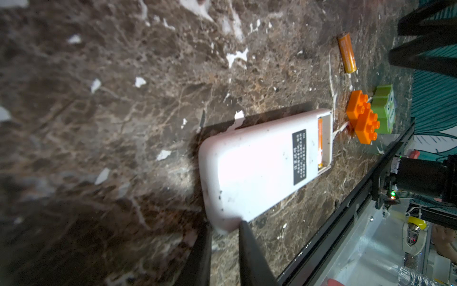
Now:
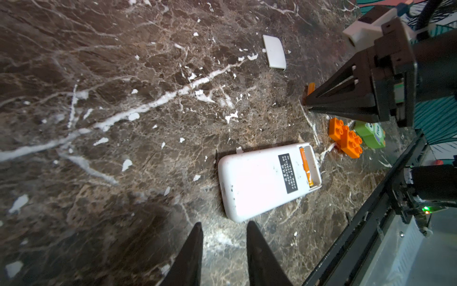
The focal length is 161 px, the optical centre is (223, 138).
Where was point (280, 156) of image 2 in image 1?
[294, 135]
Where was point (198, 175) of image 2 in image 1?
[168, 151]
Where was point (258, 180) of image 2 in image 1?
[261, 169]
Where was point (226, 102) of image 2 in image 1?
[231, 28]
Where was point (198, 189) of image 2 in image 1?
[164, 174]
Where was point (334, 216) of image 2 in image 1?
[325, 204]
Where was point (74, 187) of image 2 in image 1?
out of view
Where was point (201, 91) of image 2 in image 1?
out of view
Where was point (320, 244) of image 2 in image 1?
[305, 233]
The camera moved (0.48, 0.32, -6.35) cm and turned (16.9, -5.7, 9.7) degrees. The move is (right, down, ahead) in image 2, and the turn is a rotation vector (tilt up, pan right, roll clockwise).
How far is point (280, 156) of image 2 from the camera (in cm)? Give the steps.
In image 1: (294, 135)
Lens distortion: small
With the camera's turn undone = (294, 135) rotated by (-16.9, 5.7, -9.7) degrees = (319, 170)
Shift in x = 319 - 280 = 39 px
Pixels from centre = 319 - 223 = 96 px
Depth = (focal length * move right - pixels from centre * move ahead) / shift = (161 * 0.48 - 96 * (-6.35)) / 39 = (77.28 - (-609.6)) / 39 = 686.88 / 39 = 17.6 cm
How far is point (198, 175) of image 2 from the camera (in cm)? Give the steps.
In image 1: (168, 151)
Lens distortion: small
With the camera's turn undone = (168, 151) rotated by (-16.9, 5.7, -9.7) degrees = (189, 209)
Shift in y = 209 - 175 = 34 px
Pixels from centre = 209 - 138 = 71 px
Depth = (focal length * move down - pixels from centre * move ahead) / shift = (161 * 0.32 - 71 * (-6.35)) / 34 = (51.52 - (-450.85)) / 34 = 502.37 / 34 = 14.8 cm
